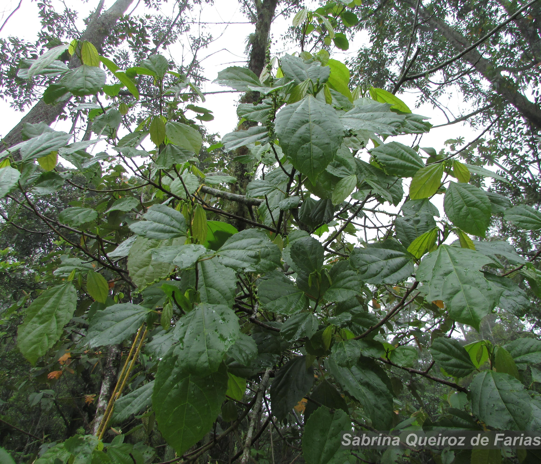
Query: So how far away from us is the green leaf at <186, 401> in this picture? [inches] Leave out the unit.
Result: 18.4
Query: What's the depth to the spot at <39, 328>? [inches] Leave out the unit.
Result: 25.5
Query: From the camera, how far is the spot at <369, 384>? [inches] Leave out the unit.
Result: 23.6
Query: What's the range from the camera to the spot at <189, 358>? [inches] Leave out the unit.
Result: 16.6
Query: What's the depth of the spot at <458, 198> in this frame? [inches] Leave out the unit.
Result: 22.0
